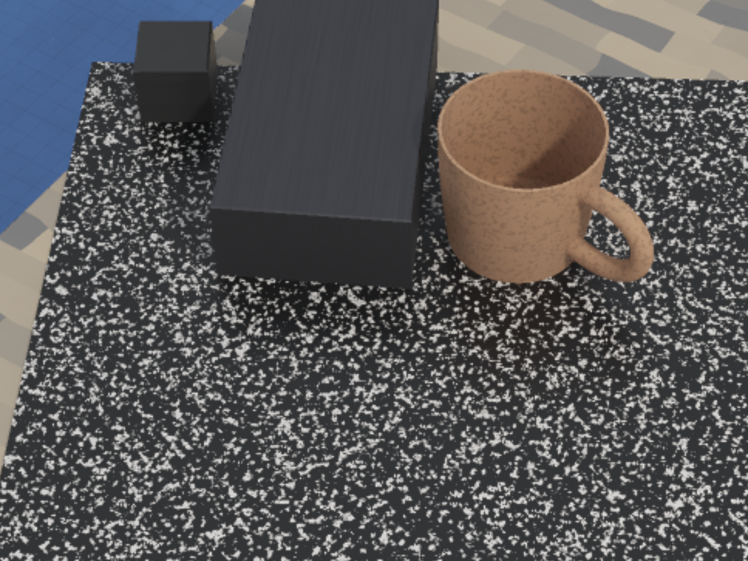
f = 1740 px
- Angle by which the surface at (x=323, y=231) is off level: 90°
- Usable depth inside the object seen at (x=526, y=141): 6.3 centimeters
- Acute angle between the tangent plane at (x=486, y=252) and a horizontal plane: 84°
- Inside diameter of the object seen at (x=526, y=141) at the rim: 7.1 centimeters
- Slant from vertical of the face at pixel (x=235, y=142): 90°
